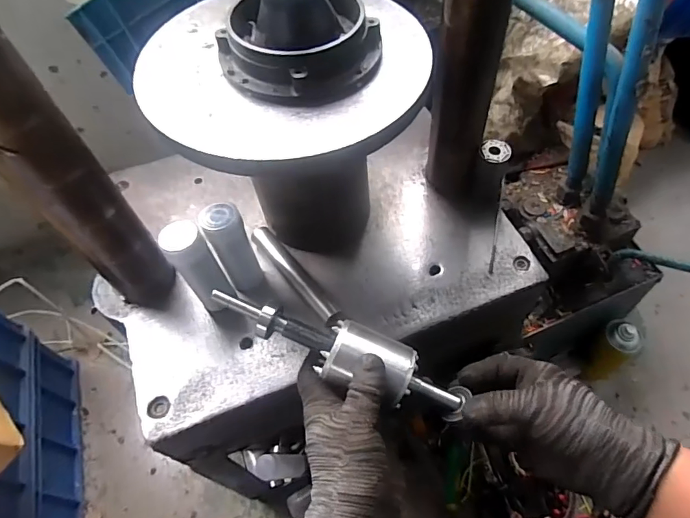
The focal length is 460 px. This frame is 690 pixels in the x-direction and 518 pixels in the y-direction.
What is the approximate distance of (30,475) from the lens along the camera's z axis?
0.733 metres

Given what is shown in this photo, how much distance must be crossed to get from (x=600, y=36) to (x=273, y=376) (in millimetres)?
518

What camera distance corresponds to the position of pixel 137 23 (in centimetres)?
62.1

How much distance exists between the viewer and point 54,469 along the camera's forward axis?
2.625 feet

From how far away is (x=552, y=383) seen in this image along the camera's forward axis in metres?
0.361

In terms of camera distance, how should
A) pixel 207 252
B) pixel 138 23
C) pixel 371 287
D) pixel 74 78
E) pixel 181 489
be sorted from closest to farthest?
1. pixel 207 252
2. pixel 371 287
3. pixel 138 23
4. pixel 181 489
5. pixel 74 78

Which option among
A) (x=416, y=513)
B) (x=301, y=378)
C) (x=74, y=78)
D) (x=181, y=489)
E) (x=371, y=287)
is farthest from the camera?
(x=74, y=78)

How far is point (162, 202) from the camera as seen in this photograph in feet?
2.043

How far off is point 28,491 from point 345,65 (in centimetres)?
75.5

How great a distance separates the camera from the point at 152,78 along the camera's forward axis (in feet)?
1.403

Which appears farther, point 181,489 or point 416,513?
point 181,489

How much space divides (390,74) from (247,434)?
419 millimetres

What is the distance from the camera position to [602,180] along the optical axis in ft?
1.898

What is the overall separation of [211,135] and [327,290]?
0.211 m

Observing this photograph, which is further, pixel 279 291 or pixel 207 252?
pixel 279 291

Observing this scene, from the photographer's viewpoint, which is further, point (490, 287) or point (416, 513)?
point (416, 513)

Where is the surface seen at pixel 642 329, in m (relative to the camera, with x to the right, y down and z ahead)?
(0.632, 0.149, 0.917)

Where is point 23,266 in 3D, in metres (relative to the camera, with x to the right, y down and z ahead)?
(-0.721, 0.018, 1.119)

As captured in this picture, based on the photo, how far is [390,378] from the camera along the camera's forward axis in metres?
0.379

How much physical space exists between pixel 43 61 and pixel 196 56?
0.630m

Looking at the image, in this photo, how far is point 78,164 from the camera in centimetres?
40.6

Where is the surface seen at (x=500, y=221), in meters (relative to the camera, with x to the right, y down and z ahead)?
(0.194, -0.047, 0.556)

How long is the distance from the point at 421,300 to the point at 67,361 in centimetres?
78.9
